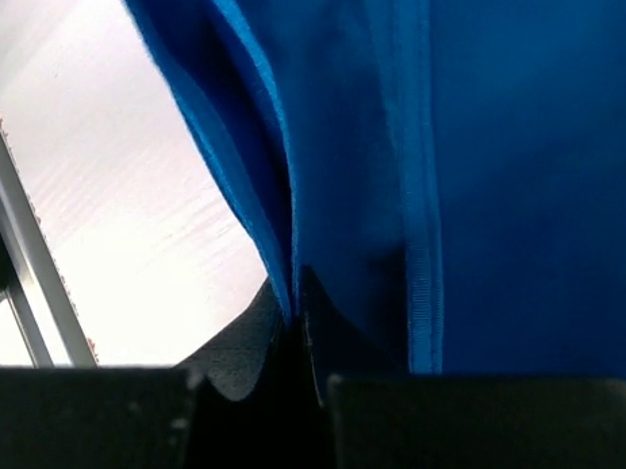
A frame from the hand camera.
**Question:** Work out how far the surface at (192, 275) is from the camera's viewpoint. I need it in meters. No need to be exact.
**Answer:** About 0.17 m

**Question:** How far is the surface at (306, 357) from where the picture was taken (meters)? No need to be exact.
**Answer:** About 0.09 m

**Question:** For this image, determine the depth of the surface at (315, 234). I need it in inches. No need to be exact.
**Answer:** About 5 in

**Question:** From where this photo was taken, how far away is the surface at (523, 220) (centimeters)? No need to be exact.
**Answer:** About 13 cm

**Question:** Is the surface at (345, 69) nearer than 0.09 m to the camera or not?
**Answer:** No

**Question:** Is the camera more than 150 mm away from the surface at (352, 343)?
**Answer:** No

